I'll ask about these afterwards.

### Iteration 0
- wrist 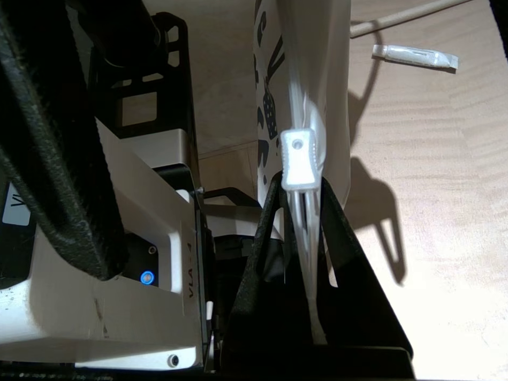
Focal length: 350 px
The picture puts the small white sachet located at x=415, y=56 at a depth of 0.30 m.
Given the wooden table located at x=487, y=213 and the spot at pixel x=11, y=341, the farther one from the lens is the wooden table located at x=487, y=213.
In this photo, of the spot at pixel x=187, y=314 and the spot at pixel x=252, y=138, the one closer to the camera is the spot at pixel x=187, y=314.
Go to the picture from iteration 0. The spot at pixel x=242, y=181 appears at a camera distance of 1.15 m.

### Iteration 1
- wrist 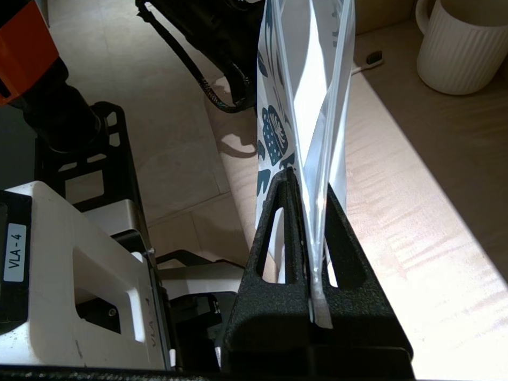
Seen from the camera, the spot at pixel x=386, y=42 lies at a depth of 0.47 m.

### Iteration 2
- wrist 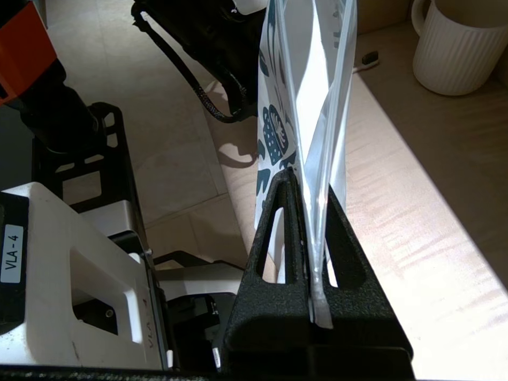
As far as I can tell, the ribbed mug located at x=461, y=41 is 0.35 m from the camera.
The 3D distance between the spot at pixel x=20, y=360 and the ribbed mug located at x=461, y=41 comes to 0.45 m.

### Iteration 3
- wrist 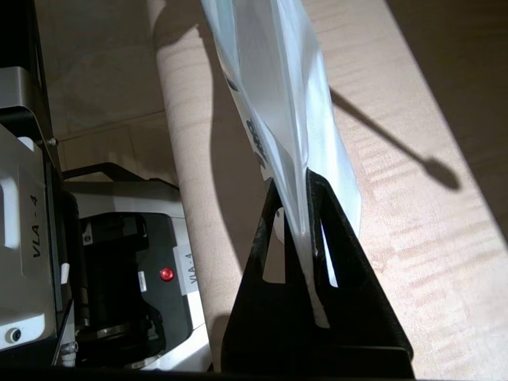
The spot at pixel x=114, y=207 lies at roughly 0.77 m from the camera.
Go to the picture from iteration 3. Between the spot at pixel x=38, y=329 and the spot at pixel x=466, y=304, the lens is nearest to the spot at pixel x=466, y=304.
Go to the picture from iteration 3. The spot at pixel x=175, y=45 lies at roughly 0.29 m from the camera.
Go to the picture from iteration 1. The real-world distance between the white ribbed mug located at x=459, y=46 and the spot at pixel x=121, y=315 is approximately 0.49 m.
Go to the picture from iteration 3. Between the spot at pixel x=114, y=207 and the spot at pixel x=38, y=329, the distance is 0.49 m.
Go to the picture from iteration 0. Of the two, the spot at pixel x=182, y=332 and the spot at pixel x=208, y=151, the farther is the spot at pixel x=208, y=151.
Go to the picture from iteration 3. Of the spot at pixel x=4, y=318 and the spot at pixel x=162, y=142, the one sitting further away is the spot at pixel x=162, y=142.
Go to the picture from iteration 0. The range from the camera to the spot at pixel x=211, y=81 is 1.35 m.
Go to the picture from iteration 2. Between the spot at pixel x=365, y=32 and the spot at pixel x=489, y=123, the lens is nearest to the spot at pixel x=489, y=123.
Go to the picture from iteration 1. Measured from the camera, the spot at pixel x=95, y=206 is 0.52 m away.
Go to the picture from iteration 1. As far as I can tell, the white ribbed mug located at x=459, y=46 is 0.35 m from the camera.
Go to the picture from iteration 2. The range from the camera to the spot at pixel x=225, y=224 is 1.20 m.
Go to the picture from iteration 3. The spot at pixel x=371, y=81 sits 0.28 m from the camera.
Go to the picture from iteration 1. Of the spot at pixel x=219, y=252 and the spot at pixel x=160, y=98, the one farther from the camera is the spot at pixel x=160, y=98.
